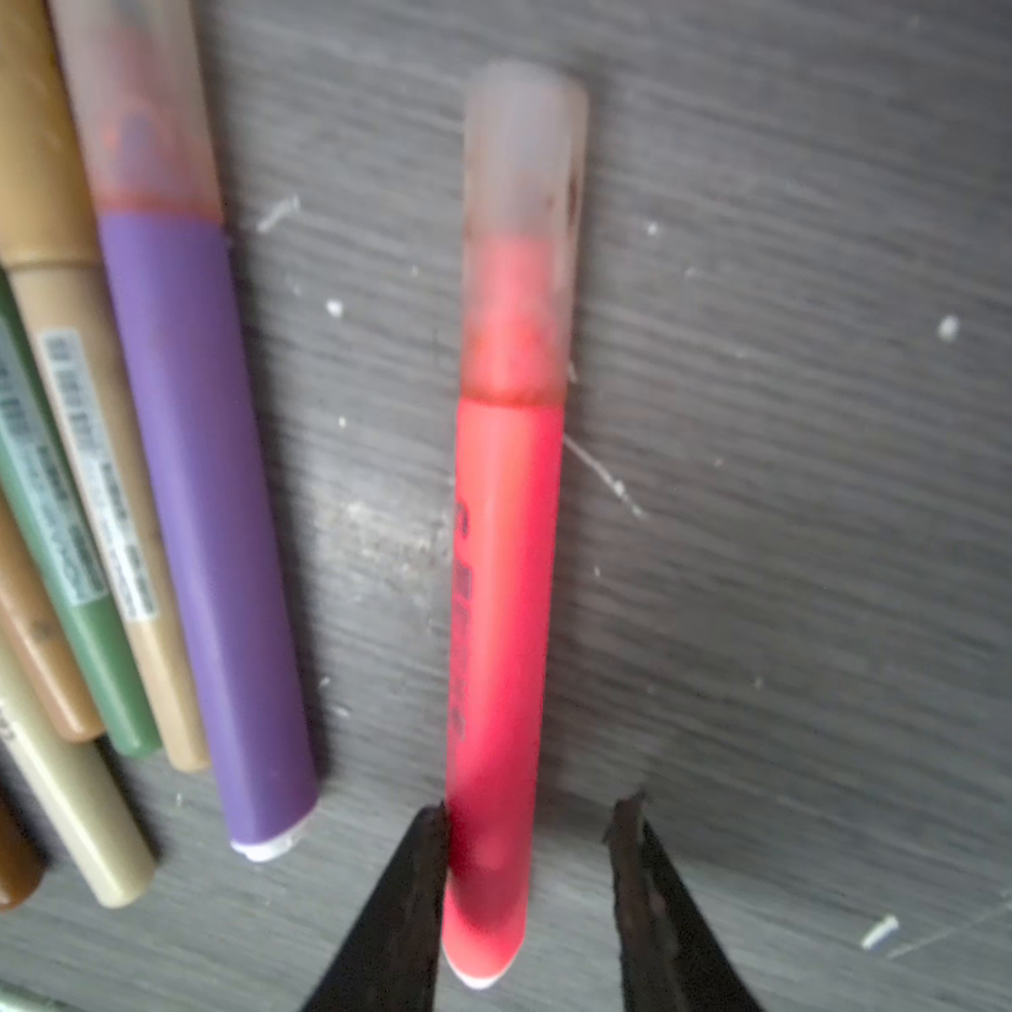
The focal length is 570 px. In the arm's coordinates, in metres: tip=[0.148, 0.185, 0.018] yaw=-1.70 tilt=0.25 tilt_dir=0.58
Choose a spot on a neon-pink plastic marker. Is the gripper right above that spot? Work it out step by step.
Neon-pink plastic marker: at (503, 570)
Where the gripper would land: (530, 835)
Offset right in the picture ≈ -0.003 m
Offset up in the picture ≈ 0.046 m
Picture right, in the arm's axes = (cos(yaw), sin(yaw)) = (cos(-1.70), sin(-1.70)) = (-0.129, -0.992)
Picture up, in the arm's axes = (-sin(yaw), cos(yaw)) = (0.992, -0.129)
Move = offset right · picture right + offset up · picture up = -0.003 · (-0.129, -0.992) + 0.046 · (0.992, -0.129) = (0.046, -0.003) m
Goal = tip + move = (0.148, 0.185) + (0.046, -0.003) = (0.194, 0.182) m
Length of the move = √(0.046² + (-0.003)²) = 0.046 m
Lined up (within 0.02 m)? 0.046 ≥ 0.02, so no
